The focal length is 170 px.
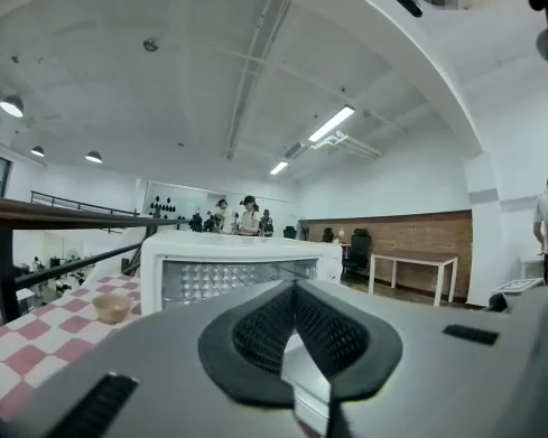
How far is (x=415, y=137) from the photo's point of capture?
7.557ft

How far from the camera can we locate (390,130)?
2728mm

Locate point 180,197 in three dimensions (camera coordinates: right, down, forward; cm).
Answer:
(-336.0, -71.0, 576.5)

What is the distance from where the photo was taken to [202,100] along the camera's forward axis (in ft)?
10.016

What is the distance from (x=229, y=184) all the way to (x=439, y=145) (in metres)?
5.916

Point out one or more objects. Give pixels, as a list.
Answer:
- oven (228, 273)

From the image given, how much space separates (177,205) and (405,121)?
6994mm

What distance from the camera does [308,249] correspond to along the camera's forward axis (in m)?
0.372

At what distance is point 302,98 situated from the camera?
8.811 ft

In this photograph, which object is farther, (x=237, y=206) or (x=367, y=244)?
(x=237, y=206)

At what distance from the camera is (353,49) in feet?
4.799

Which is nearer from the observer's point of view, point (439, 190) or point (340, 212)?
point (439, 190)

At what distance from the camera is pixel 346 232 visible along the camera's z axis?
13.766 ft

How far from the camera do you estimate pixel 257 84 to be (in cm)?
238.1

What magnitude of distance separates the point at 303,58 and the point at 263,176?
448.2 cm

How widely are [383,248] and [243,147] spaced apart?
4.725m

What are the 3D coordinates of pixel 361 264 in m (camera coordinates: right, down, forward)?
(1.877, 1.042, 3.367)
